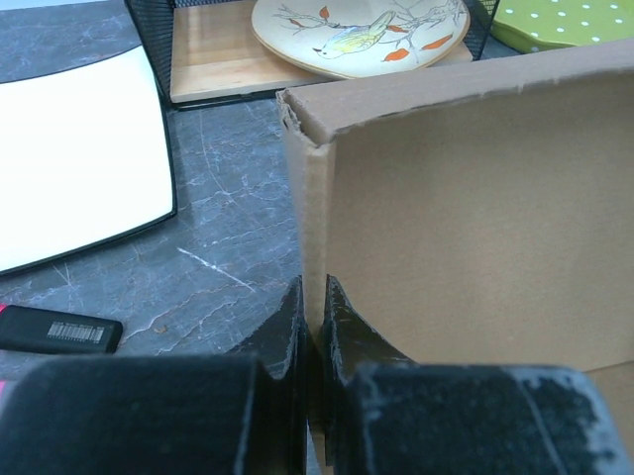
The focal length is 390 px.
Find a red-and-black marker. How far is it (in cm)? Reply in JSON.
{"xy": [32, 331], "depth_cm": 23.2}
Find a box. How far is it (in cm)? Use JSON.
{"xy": [463, 192], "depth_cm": 17.4}
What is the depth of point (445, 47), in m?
0.34
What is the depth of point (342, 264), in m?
0.17
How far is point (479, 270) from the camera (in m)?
0.19
